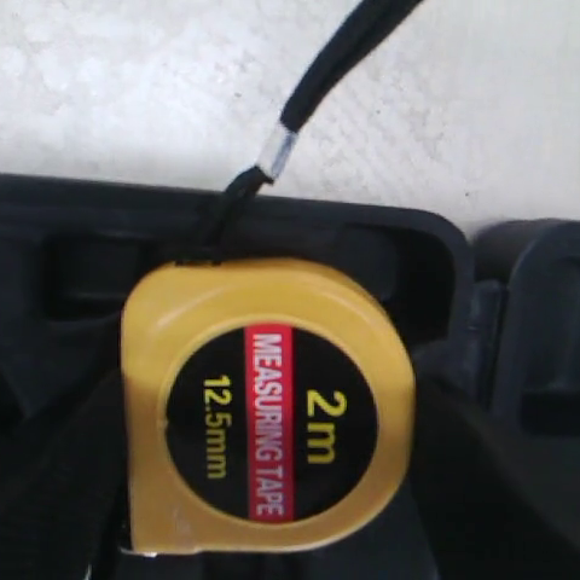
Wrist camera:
To grasp the yellow tape measure, the gripper must open about 6 cm.
The yellow tape measure has a depth from the camera of 11 cm.
